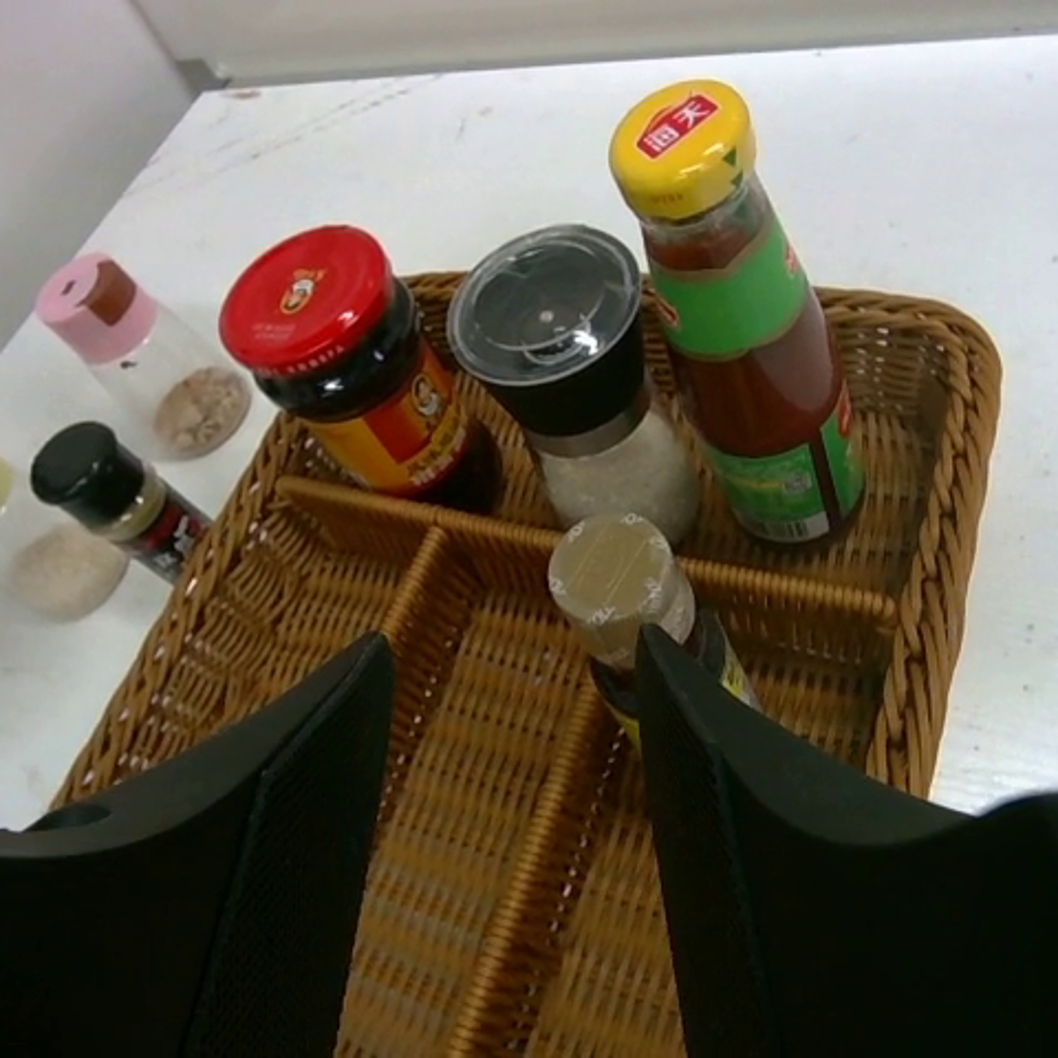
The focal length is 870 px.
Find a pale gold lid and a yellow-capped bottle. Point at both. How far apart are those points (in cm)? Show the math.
Pale gold lid: at (618, 583), depth ≈ 18.8 cm
Yellow-capped bottle: at (750, 342), depth ≈ 23.5 cm
Gap across the image ≈ 7.4 cm
Depth gap = 23.5 − 18.8 = 4.7 cm
Straight-line distance = √(gap across the image² + depth gap²) = √(7.4² + 4.7²) = 8.8 cm
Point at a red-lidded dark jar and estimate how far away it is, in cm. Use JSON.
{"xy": [320, 318], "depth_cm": 29.3}
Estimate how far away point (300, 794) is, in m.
0.093
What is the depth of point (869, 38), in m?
0.503
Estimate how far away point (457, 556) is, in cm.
35.2
